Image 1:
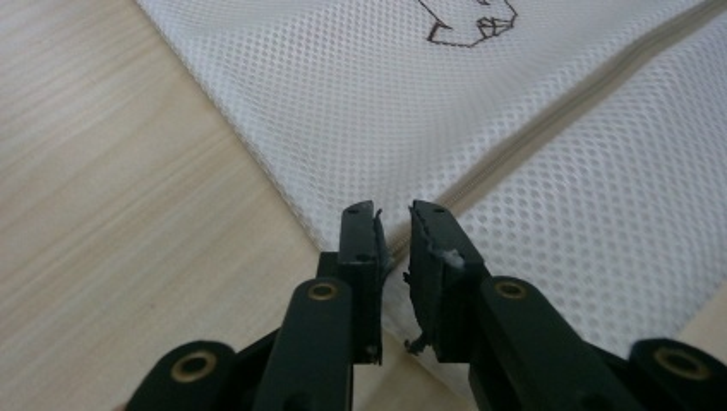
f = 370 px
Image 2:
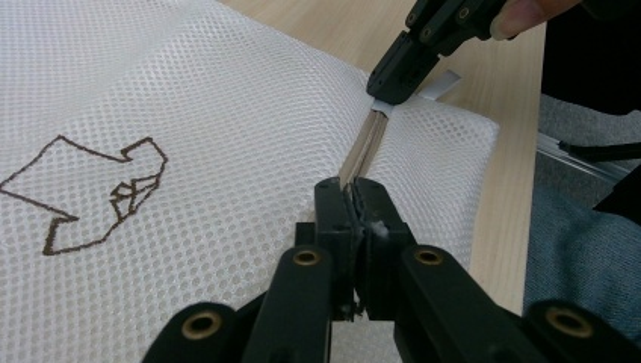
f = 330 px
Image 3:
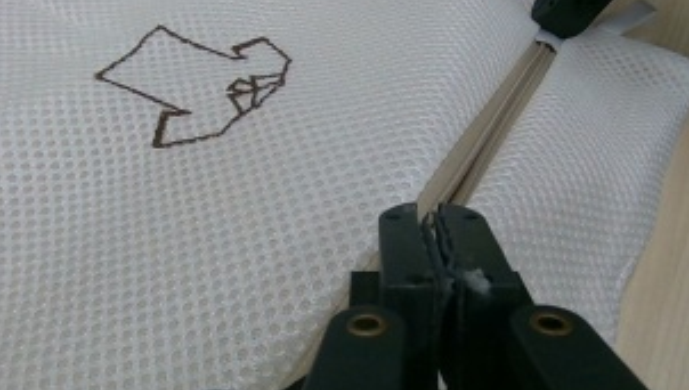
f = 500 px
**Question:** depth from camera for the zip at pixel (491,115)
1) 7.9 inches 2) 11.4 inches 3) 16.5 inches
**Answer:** 1

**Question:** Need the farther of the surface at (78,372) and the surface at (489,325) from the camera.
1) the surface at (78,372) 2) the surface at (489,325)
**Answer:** 1

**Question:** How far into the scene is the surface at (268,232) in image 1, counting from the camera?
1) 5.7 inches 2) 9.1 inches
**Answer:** 1

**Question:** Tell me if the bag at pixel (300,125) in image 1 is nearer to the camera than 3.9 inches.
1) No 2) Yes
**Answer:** 1

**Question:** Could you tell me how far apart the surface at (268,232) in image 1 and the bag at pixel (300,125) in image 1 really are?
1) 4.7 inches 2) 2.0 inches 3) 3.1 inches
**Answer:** 2

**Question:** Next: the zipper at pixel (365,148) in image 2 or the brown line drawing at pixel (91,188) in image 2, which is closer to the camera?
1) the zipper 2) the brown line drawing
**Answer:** 2

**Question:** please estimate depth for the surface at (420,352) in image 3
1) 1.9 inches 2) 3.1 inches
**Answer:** 2

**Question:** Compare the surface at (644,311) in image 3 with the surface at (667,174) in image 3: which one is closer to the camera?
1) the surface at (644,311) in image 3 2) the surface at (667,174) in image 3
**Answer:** 1

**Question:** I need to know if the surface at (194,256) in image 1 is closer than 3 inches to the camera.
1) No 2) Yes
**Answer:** 1

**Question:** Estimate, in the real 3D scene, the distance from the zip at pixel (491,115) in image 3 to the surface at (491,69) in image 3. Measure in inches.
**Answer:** 1.1 inches

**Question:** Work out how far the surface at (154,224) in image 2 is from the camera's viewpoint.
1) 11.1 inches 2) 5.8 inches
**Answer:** 2

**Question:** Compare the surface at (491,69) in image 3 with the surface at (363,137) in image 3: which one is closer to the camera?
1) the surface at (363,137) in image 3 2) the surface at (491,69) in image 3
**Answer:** 1

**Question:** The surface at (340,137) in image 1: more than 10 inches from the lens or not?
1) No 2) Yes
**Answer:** 1

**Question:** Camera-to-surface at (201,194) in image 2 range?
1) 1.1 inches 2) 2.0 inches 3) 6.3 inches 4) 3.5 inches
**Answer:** 3

